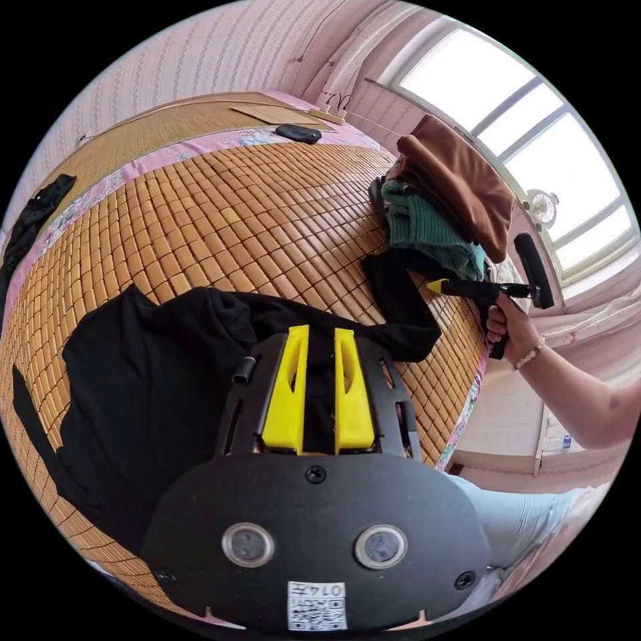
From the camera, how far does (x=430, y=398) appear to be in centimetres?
30.7

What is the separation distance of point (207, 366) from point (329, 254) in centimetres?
25.4

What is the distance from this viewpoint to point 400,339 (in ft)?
0.844

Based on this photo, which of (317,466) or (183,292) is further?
(183,292)

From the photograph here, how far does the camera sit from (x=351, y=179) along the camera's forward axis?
42.3cm

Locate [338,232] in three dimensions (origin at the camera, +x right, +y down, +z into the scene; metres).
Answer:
(0.030, -0.183, 0.335)

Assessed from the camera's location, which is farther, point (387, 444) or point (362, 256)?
point (362, 256)

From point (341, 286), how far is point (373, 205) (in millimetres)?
284

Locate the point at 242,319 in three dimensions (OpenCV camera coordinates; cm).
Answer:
(-9.4, -0.9, 20.6)

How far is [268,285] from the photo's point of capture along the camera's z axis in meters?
0.252

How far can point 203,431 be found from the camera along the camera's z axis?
17.3cm

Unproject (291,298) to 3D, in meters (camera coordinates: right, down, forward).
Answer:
(-0.045, -0.041, 0.261)

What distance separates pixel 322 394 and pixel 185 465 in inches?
7.79

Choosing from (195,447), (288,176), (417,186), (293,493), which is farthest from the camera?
(288,176)

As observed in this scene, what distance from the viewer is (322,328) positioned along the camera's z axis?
258 millimetres

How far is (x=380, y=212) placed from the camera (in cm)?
38.2

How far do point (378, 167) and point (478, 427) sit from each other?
1606 mm

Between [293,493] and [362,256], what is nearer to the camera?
[293,493]

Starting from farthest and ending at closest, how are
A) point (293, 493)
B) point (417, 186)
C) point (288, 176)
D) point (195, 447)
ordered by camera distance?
point (288, 176) → point (417, 186) → point (195, 447) → point (293, 493)

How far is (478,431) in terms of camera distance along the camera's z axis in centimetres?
89.8

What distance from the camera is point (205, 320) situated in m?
0.182

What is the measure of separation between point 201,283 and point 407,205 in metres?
0.374

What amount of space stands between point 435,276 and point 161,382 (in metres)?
0.528
